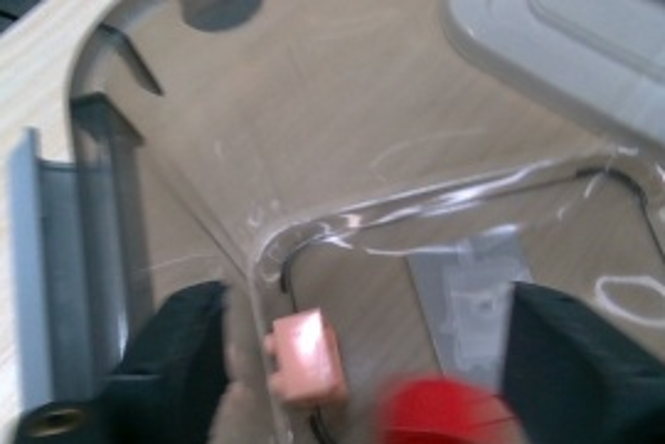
true width of the pink block at pixel <306, 358>: 2.6 centimeters
camera-to-blurred red block at pixel <432, 415> distance: 21.7 centimeters
